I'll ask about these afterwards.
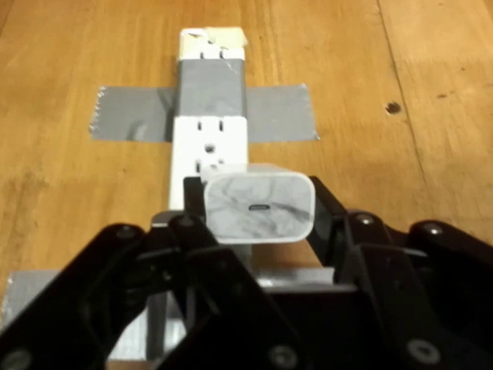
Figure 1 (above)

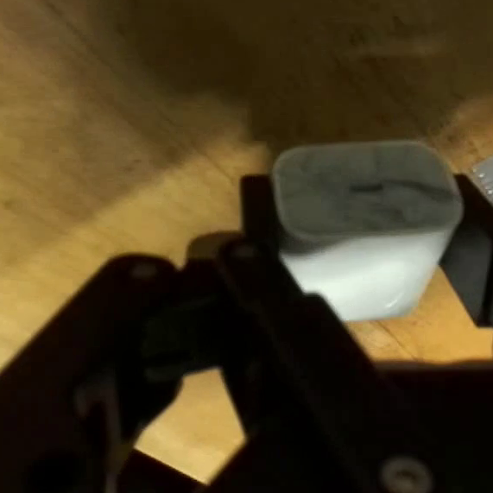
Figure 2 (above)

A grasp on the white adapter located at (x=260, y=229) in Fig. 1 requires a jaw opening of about 2.9 centimetres.
